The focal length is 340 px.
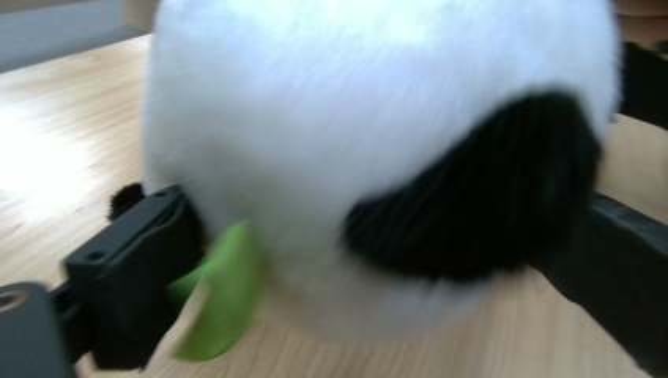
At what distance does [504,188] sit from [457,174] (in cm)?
1.0

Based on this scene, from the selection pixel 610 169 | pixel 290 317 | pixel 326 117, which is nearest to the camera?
pixel 326 117

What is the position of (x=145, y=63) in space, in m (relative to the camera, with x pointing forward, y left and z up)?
(0.356, 0.198, 0.132)

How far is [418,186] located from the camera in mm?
65

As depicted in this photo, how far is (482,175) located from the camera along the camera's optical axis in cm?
6.6

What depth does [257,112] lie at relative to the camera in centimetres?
6.8

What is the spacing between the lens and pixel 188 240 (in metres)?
0.081

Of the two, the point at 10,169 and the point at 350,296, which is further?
the point at 10,169

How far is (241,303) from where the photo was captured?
7.6 cm

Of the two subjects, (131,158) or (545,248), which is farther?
(131,158)

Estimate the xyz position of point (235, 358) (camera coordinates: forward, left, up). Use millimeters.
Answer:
(163, 47, -81)

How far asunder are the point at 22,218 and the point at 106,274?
20.5 centimetres

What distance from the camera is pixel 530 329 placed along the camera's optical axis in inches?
7.68

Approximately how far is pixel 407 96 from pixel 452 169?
0.053 feet

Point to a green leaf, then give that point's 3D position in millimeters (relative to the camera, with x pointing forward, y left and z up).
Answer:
(224,296), at (73, 23, -23)

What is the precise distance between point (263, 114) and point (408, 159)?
29 millimetres

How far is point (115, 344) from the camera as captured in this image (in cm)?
6.4

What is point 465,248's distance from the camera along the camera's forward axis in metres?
0.070
